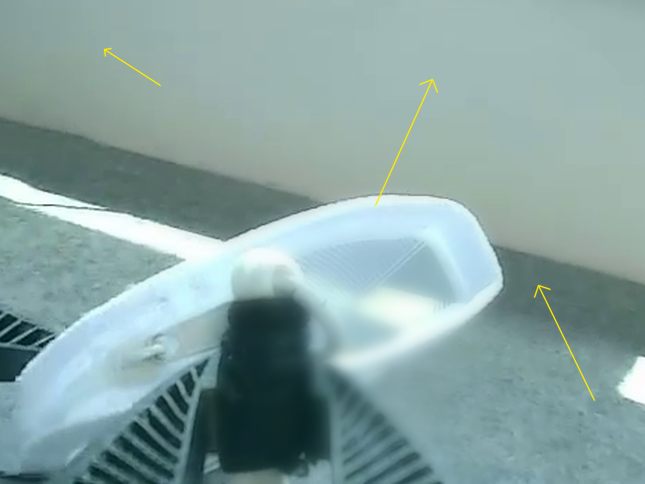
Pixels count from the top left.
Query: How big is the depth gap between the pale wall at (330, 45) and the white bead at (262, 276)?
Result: 35.9 cm
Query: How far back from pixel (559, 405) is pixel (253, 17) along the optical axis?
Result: 9.5 cm
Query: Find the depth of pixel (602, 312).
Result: 47.8 cm
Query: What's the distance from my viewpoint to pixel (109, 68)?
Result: 54.3 cm
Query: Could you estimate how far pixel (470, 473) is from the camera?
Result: 33.9 cm
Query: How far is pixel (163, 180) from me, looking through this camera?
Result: 54.1 cm
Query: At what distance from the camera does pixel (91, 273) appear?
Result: 42.7 cm
